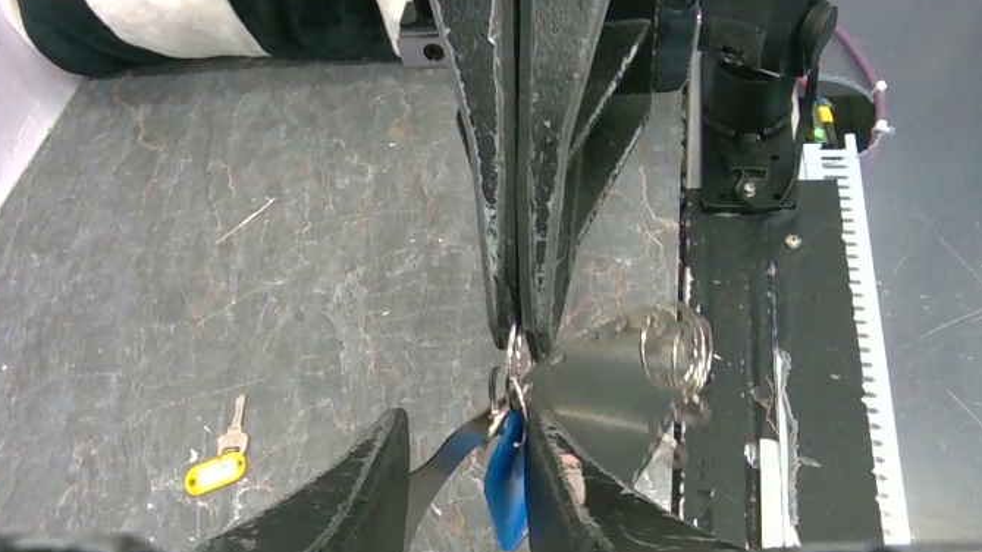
Query: In image pixel coordinates, with x growing rightward, does the blue key at column 502, row 477 have a smaller x value than the gold key at column 222, row 470?
A) no
B) yes
Result: A
Query: A laser rangefinder at the camera fires one pulse that strikes both the blue key at column 502, row 477 and the gold key at column 222, row 470. Does the reflection off the blue key at column 502, row 477 come back later?
A) yes
B) no
Result: B
Query: Suppose someone at the camera is told the gold key at column 222, row 470 is rightward of the blue key at column 502, row 477. Were they told the truth?
A) no
B) yes
Result: A
